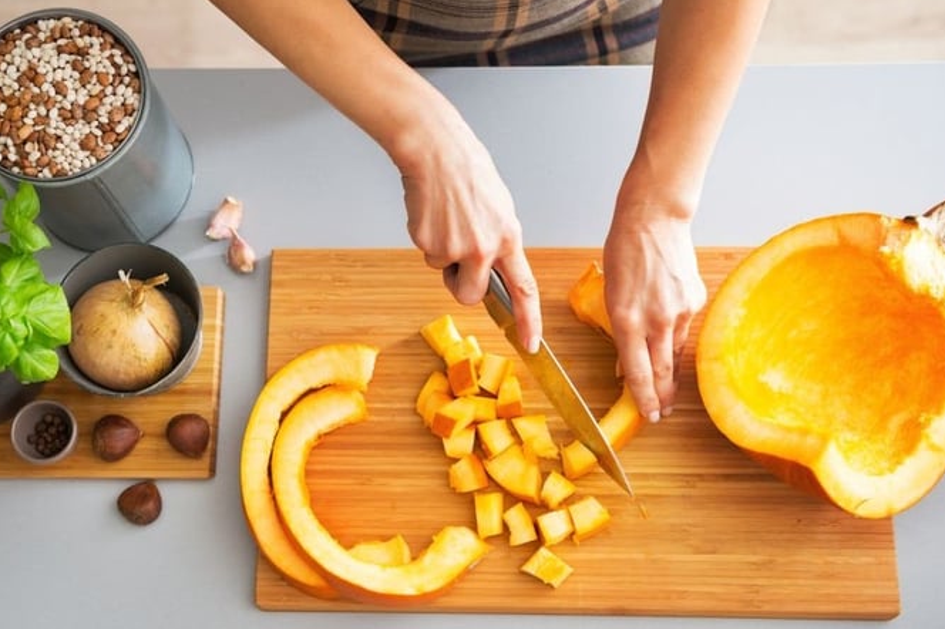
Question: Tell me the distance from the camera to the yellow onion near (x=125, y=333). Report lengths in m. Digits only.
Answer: 1.16

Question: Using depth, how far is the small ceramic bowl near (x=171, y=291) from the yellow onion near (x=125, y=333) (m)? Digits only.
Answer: 0.07

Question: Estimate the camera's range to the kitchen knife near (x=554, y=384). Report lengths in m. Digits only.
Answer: 1.19

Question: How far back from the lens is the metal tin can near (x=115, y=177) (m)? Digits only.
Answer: 1.16

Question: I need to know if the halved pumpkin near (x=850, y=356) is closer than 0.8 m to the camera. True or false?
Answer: false

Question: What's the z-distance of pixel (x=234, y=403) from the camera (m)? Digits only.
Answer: 1.25

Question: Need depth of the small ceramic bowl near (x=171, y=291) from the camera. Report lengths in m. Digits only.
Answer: 1.23

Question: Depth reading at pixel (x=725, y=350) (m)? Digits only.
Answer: 1.17

